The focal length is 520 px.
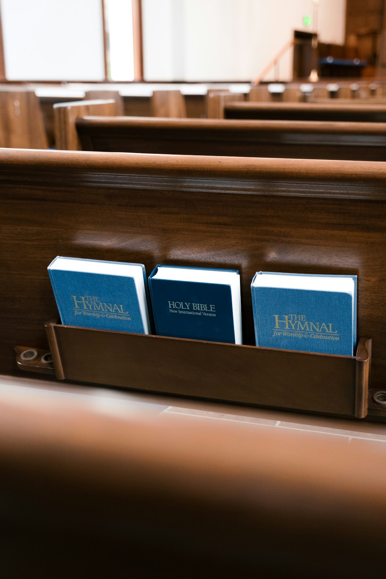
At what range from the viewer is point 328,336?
632 mm

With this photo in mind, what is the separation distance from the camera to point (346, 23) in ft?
39.0

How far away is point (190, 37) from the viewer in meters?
6.10

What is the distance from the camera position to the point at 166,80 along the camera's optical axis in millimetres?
6047

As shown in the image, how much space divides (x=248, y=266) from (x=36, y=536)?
0.40 meters

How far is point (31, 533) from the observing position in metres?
0.57

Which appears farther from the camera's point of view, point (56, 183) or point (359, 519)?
point (56, 183)

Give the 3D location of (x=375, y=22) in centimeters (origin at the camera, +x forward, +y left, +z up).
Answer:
(1142, -399, 583)

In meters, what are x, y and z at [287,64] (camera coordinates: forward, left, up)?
(8.91, -1.61, 3.84)

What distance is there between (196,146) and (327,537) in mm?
942

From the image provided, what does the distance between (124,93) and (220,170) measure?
194 centimetres

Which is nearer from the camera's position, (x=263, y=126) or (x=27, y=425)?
(x=27, y=425)

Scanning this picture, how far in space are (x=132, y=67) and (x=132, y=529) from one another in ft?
21.3

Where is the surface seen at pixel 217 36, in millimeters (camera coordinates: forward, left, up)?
(6562, -303, 3182)

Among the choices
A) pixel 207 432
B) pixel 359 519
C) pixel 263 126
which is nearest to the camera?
pixel 359 519

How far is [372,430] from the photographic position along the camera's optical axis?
65 centimetres

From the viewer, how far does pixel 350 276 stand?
625 mm

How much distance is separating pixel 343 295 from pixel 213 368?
201mm

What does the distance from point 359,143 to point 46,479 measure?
0.91 metres

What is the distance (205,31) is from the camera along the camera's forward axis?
630cm

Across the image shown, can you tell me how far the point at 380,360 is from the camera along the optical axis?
68 cm

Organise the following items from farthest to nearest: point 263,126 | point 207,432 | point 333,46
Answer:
point 333,46
point 263,126
point 207,432

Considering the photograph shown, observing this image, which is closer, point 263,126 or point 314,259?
point 314,259
